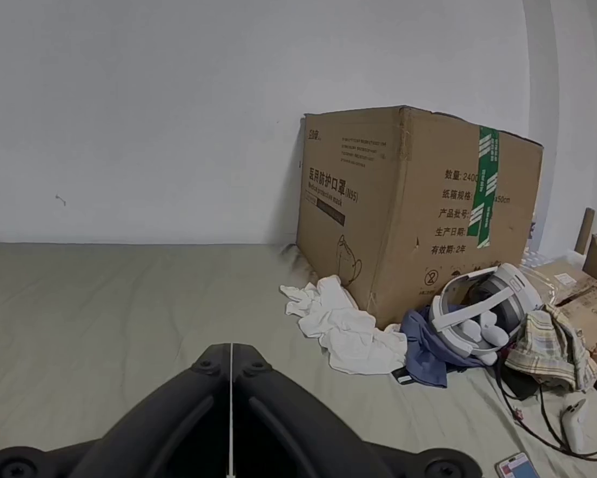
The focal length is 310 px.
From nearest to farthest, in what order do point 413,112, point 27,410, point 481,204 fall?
point 27,410 → point 413,112 → point 481,204

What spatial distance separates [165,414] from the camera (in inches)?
2.55

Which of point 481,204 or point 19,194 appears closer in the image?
point 481,204

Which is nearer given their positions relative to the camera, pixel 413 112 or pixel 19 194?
pixel 413 112

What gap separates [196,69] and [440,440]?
1187mm

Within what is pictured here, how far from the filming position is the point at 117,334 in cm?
54.1

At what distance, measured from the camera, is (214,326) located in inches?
25.10

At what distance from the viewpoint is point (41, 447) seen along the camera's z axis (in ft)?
0.848

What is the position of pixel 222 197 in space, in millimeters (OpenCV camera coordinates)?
(-276, -152, 1097)

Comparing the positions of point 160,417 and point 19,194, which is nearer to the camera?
point 160,417

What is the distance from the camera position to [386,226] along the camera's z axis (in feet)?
2.038

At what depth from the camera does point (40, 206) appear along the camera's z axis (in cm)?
88.0

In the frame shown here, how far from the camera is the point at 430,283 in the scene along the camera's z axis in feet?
2.238

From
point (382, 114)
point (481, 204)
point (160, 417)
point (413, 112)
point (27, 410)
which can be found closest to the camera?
point (160, 417)

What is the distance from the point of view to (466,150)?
0.597 m

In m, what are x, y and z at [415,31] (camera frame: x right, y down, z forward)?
(0.556, -0.866, 1.087)

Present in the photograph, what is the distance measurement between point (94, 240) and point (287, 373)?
921mm

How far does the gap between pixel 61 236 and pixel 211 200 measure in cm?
62.2

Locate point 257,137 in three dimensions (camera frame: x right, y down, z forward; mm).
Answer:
(-138, -367, 1060)

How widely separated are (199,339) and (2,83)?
3.900 ft

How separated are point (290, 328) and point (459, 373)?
38.6 cm

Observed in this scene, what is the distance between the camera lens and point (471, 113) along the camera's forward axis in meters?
1.313

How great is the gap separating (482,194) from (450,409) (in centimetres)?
46.0
